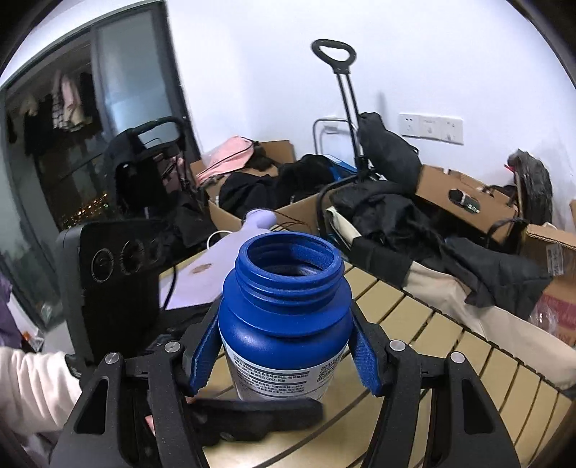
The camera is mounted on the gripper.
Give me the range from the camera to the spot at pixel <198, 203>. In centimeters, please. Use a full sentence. The depth of the spot at pixel <198, 203> is 96.2 cm.
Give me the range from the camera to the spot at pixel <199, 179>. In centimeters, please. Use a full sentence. The depth of the spot at pixel <199, 179> is 131.8 cm.
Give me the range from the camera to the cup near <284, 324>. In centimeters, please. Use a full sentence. The depth of the cup near <284, 324> is 7.7 cm.
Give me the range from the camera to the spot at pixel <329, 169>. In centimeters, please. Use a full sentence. The depth of the spot at pixel <329, 169> is 77.5 cm.
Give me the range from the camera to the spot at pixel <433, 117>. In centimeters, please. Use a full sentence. The depth of the spot at pixel <433, 117> is 52.4 cm.
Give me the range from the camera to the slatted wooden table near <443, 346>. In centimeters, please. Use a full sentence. The depth of the slatted wooden table near <443, 346> is 21.2 cm.
